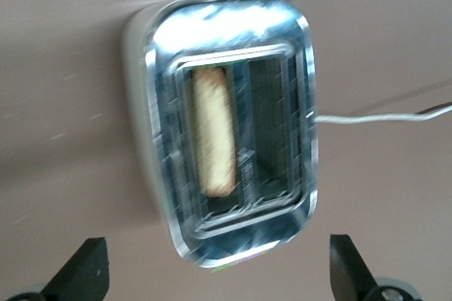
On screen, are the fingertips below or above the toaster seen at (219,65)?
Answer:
below
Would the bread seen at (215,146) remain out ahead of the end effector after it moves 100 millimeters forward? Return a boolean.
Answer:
true
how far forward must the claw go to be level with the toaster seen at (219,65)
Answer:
16.1 centimeters
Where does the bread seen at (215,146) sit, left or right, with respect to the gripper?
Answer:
left
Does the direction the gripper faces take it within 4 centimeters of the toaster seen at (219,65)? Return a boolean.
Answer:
false
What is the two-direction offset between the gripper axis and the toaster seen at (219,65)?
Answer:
left by 0.9 centimeters, up by 7.6 centimeters
